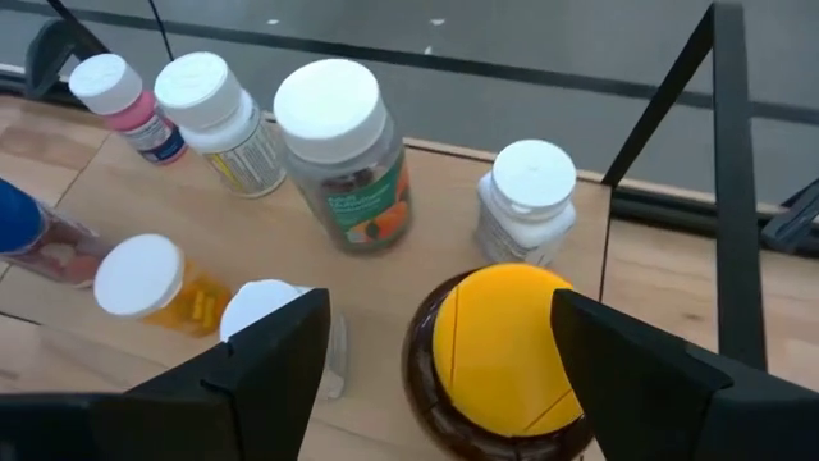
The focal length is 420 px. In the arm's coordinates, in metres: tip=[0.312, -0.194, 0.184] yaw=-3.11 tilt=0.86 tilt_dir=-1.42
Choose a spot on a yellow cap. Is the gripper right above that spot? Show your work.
Yellow cap: at (499, 366)
Where the gripper would land: (447, 314)
Error right in the image ≈ 0.014 m
Error up in the image ≈ -0.014 m
Image right, in the arm's axes = (cos(yaw), sin(yaw)) = (cos(-3.11), sin(-3.11)) = (-1.000, -0.032)
Image up, in the arm's axes = (-sin(yaw), cos(yaw)) = (0.032, -1.000)
Move = error right × image right + error up × image up = 0.014 × (-1.000, -0.032) + (-0.014) × (0.032, -1.000) = (-0.014, 0.014) m
Goal = tip + move = (0.312, -0.194) + (-0.014, 0.014) = (0.298, -0.180) m
Length of the move = √((-0.014)² + 0.014²) = 0.01980 m
Lined up (within 0.02 m)? 0.01980 < 0.02, so yes
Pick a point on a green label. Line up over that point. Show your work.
Green label: at (371, 210)
Where the gripper would land: (447, 314)
Error right in the image ≈ -0.041 m
Error up in the image ≈ 0.083 m
Image right, in the arm's axes = (cos(yaw), sin(yaw)) = (cos(-3.11), sin(-3.11)) = (-1.000, -0.032)
Image up, in the arm's axes = (-sin(yaw), cos(yaw)) = (0.032, -1.000)
Move = error right × image right + error up × image up = -0.041 × (-1.000, -0.032) + 0.083 × (0.032, -1.000) = (0.044, -0.082) m
Goal = tip + move = (0.312, -0.194) + (0.044, -0.082) = (0.356, -0.276) m
Length of the move = √(0.044² + (-0.082)²) = 0.093 m
Lined up already (within 0.02 m)? 0.093 ≥ 0.02, so no
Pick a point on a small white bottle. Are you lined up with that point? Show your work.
Small white bottle: at (202, 97)
Where the gripper would land: (447, 314)
Error right in the image ≈ -0.133 m
Error up in the image ≈ 0.142 m
Image right, in the arm's axes = (cos(yaw), sin(yaw)) = (cos(-3.11), sin(-3.11)) = (-1.000, -0.032)
Image up, in the arm's axes = (-sin(yaw), cos(yaw)) = (0.032, -1.000)
Move = error right × image right + error up × image up = -0.133 × (-1.000, -0.032) + 0.142 × (0.032, -1.000) = (0.138, -0.138) m
Goal = tip + move = (0.312, -0.194) + (0.138, -0.138) = (0.450, -0.332) m
Length of the move = √(0.138² + (-0.138)²) = 0.195 m
Lined up (within 0.02 m)? 0.195 ≥ 0.02, so no
